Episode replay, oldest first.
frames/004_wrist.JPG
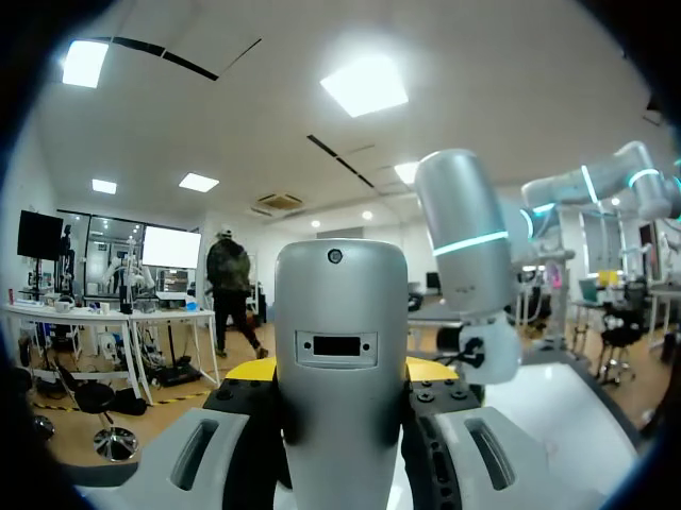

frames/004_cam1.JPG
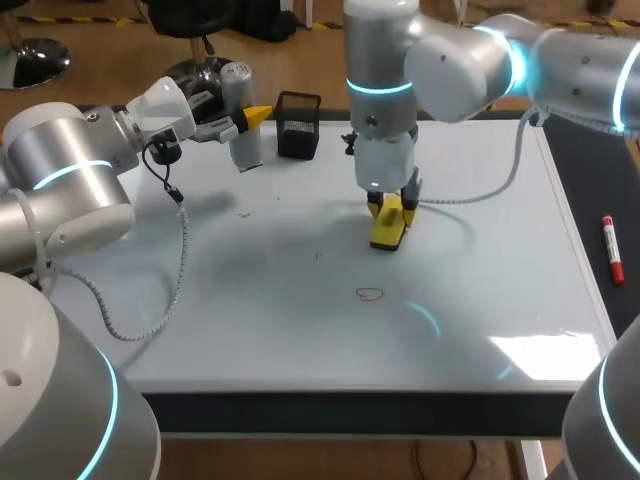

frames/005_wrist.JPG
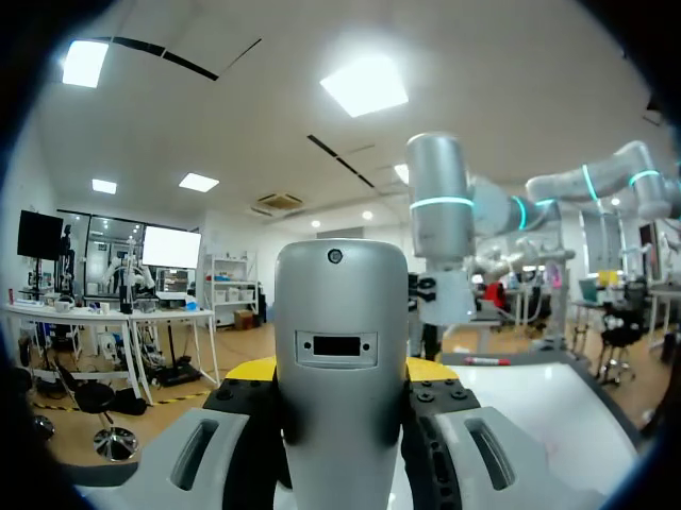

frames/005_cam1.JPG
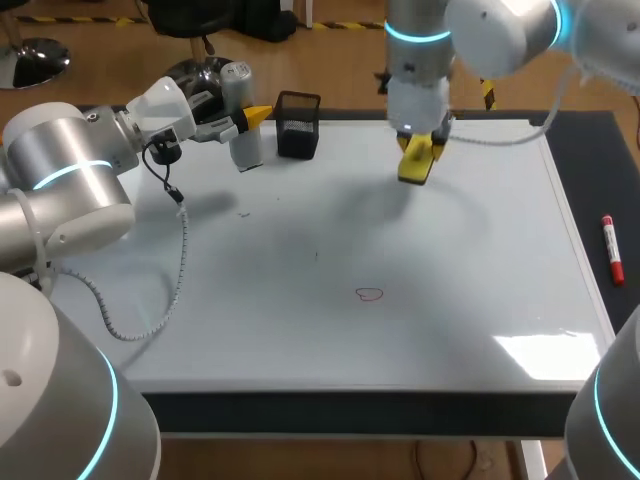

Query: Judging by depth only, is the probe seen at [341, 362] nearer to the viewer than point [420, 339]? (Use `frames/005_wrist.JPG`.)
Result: Yes
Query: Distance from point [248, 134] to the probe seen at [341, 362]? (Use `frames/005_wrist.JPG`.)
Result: 2.77 m
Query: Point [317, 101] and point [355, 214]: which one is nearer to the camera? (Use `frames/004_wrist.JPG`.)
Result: Point [317, 101]
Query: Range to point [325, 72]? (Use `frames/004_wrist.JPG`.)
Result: 1.36 m
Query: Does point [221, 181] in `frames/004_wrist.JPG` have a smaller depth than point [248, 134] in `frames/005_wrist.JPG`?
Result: No
